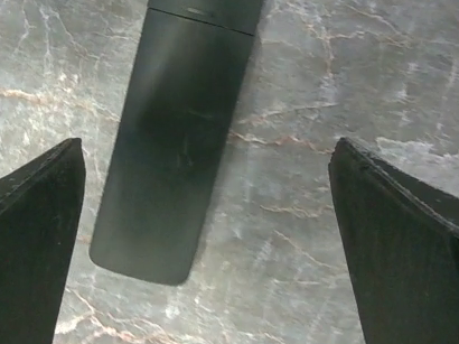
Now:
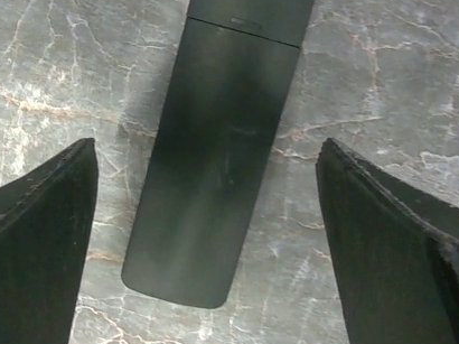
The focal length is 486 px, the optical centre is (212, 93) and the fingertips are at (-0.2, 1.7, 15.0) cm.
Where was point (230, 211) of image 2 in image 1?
[191, 193]
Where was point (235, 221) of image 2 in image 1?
[197, 203]
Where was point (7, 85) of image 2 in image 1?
out of view
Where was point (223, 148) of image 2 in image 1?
[184, 132]
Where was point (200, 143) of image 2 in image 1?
[163, 128]
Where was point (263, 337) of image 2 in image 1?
[228, 317]
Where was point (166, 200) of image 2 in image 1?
[131, 182]
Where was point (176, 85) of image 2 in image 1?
[139, 73]
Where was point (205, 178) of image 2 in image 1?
[167, 161]
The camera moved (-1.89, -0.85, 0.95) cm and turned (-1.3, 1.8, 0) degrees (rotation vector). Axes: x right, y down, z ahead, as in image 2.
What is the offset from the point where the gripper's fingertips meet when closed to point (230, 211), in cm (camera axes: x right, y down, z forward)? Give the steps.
Same point in image 1: (191, 193)
Lens distortion: small
With the camera's turn undone = (191, 193) rotated by (1.3, -1.8, 0) degrees = (176, 182)
Shift in x = 176 - 230 = -54 px
Pixels from centre = 176 - 212 = -36 px
Depth = (focal length * move right - pixels from centre * move ahead) / shift = (486 * (-1.89) - (-36) * 0.95) / (-54) = (-918.54 - (-34.2)) / (-54) = -884.34 / (-54) = 16.4 cm
Right of the camera = (x - centre x) * depth / focal length = (230 - 212) * 16.4 / 486 = 0.6 cm
Down from the camera = (y - centre y) * depth / focal length = (211 - 93) * 16.4 / 486 = 4.0 cm
Offset = (right, down, depth) - fingertips = (0.6, 4.0, 16.4) - (-0.2, 1.7, 15.0) = (0.8, 2.3, 1.4) cm
Between the fingers? no
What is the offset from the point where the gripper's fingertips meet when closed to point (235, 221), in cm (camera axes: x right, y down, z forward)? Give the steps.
Same point in image 1: (197, 203)
Lens distortion: small
With the camera's turn undone = (197, 203) rotated by (1.3, -1.8, 0) degrees = (182, 192)
Shift in x = 182 - 235 = -53 px
Pixels from centre = 182 - 212 = -30 px
Depth = (focal length * move right - pixels from centre * move ahead) / shift = (486 * (-1.89) - (-30) * 0.95) / (-53) = (-918.54 - (-28.5)) / (-53) = -890.04 / (-53) = 16.8 cm
Right of the camera = (x - centre x) * depth / focal length = (235 - 212) * 16.8 / 486 = 0.8 cm
Down from the camera = (y - centre y) * depth / focal length = (221 - 93) * 16.8 / 486 = 4.4 cm
Offset = (right, down, depth) - fingertips = (0.8, 4.4, 16.8) - (-0.2, 1.7, 15.0) = (1.0, 2.7, 1.8) cm
Between the fingers? no
